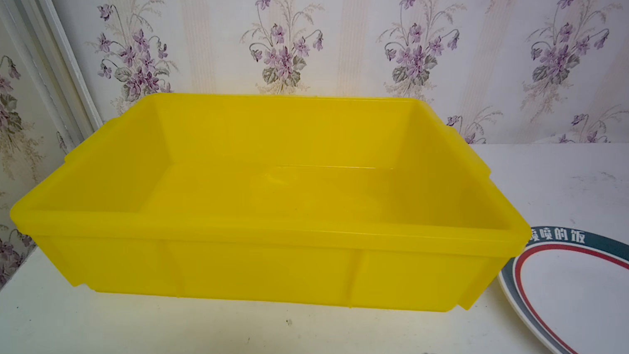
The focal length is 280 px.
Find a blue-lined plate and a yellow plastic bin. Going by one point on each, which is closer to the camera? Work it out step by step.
Blue-lined plate: pixel (598, 298), depth ≈ 25.1 cm
Yellow plastic bin: pixel (296, 199), depth ≈ 35.5 cm
Depths: 25.1 < 35.5
Closer to the camera: blue-lined plate
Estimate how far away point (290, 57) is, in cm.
44.2
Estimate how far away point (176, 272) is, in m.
0.225
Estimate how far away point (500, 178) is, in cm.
40.1
